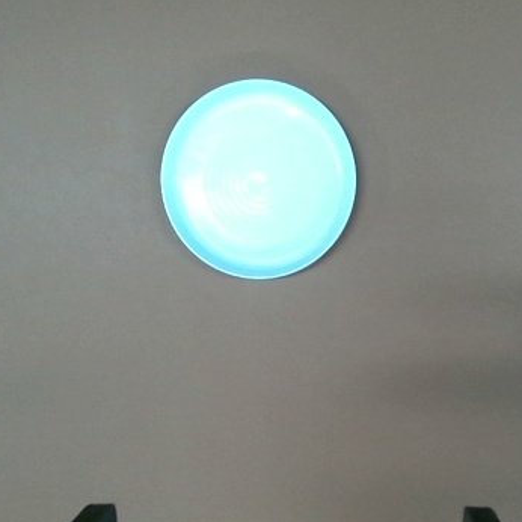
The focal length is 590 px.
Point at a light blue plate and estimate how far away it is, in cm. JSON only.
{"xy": [258, 177], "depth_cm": 56.6}
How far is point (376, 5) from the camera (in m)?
0.547
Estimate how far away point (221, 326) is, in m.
0.592
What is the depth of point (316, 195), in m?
0.565
